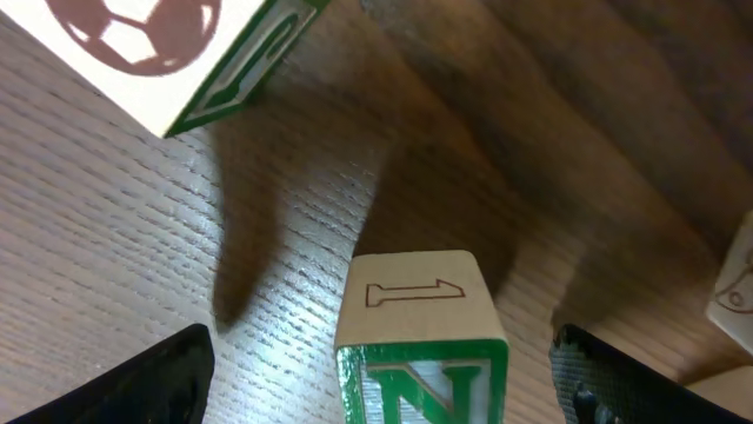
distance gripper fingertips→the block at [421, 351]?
Around 0.033 m to the block at [421, 351].
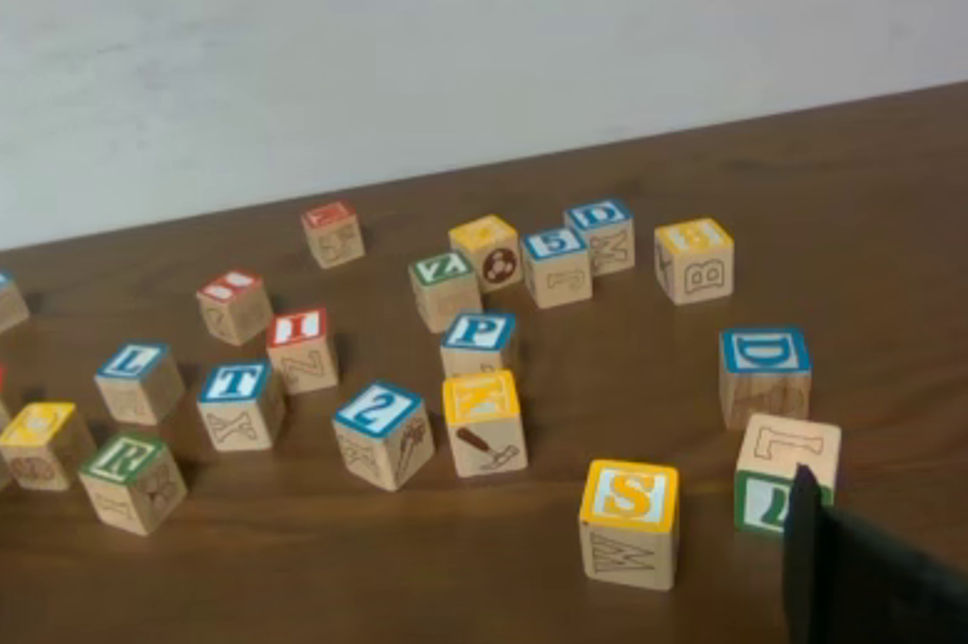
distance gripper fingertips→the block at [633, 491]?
Around 0.207 m to the block at [633, 491].
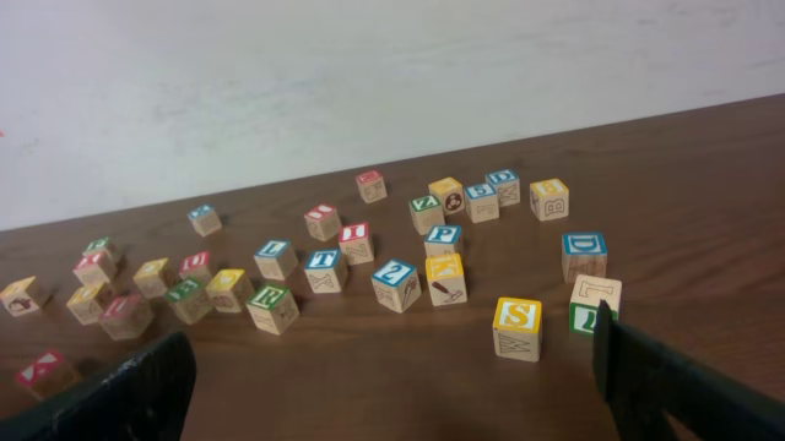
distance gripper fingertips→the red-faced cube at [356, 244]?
Around 0.310 m to the red-faced cube at [356, 244].
